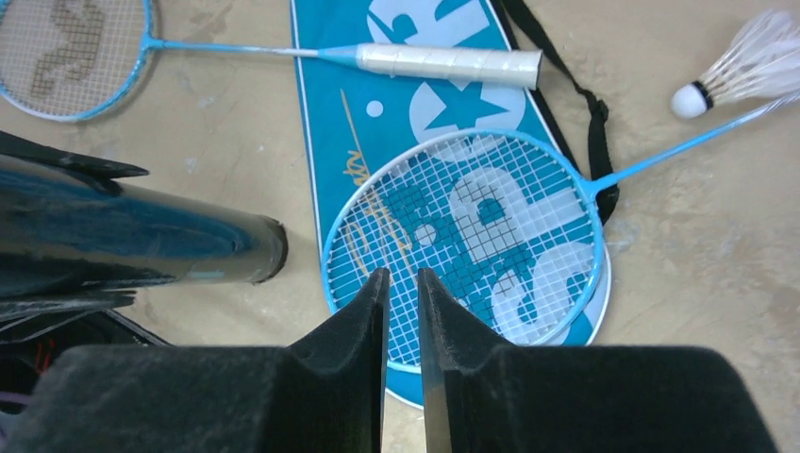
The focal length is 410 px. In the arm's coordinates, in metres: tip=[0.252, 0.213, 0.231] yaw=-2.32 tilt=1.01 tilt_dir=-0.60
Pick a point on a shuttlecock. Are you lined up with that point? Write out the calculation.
Shuttlecock: pixel (757, 70)
Spot straight below the gripper: (461, 274)
Offset right in the picture ≈ 0.220 m
Offset up in the picture ≈ 0.148 m
Picture right, in the arm's axes = (cos(yaw), sin(yaw)) = (cos(-2.32), sin(-2.32)) = (-0.681, -0.732)
Picture up, in the arm's axes = (-sin(yaw), cos(yaw)) = (0.732, -0.681)
Move = offset right * picture right + offset up * picture up = 0.220 * (-0.681, -0.732) + 0.148 * (0.732, -0.681) = (-0.041, -0.262) m
Target = tip + move = (0.252, 0.213) + (-0.041, -0.262) = (0.211, -0.049) m
Distance to move = sqrt((-0.041)^2 + (-0.262)^2) = 0.265 m
Lined up (within 0.02 m)? 0.265 >= 0.02, so no
